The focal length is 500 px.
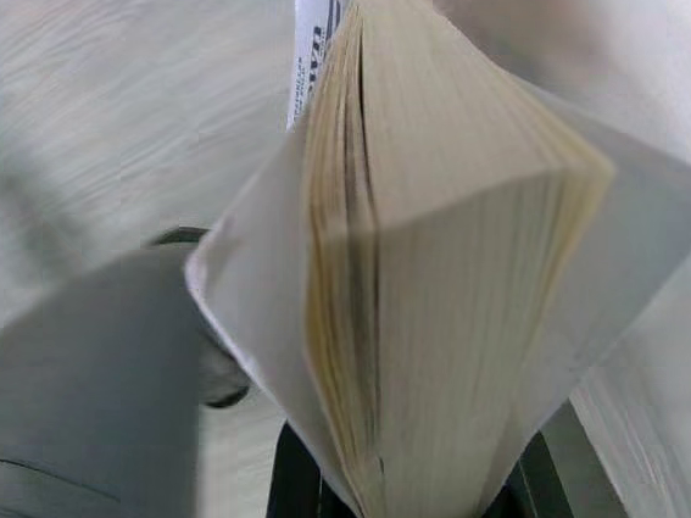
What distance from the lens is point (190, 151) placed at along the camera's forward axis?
64.7cm

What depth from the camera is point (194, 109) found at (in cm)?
63.5

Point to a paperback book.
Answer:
(453, 280)

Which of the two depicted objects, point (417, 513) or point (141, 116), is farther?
point (141, 116)

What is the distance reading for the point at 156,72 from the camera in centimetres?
63.0

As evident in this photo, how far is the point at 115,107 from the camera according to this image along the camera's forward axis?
25.42 inches

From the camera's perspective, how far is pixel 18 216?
2.270 ft

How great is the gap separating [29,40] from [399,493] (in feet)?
2.52

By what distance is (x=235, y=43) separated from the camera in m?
0.61

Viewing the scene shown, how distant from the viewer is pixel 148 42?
0.62 meters

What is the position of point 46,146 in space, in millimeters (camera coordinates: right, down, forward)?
(-397, -149, 667)

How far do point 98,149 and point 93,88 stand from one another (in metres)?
0.08

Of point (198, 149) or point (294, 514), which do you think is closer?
point (294, 514)

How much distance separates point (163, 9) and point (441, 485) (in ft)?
2.20

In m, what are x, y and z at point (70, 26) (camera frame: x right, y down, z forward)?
(-0.342, -0.289, 0.624)

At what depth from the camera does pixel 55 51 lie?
639mm

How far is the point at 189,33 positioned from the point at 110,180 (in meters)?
0.22
